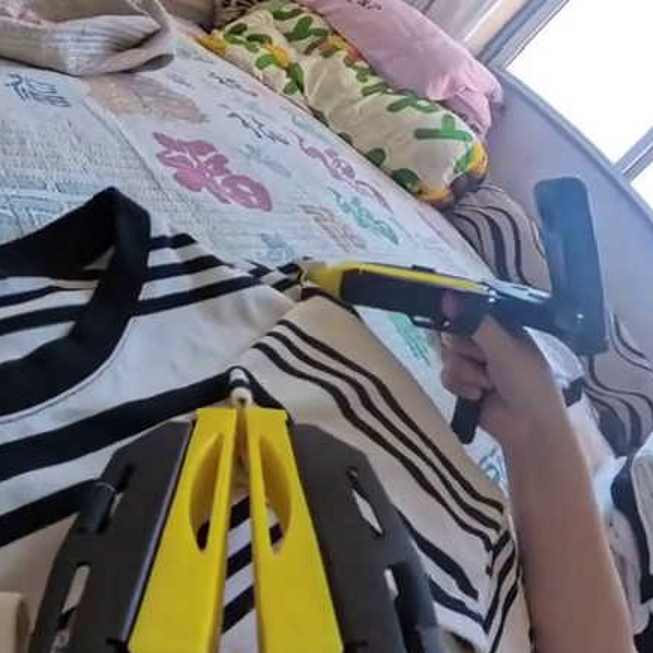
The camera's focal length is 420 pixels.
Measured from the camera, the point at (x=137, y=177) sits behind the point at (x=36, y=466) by 7.3 inches.
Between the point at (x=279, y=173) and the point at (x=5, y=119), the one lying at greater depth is the point at (x=279, y=173).
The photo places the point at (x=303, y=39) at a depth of 48.3 inches.
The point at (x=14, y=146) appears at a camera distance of 9.1 inches.
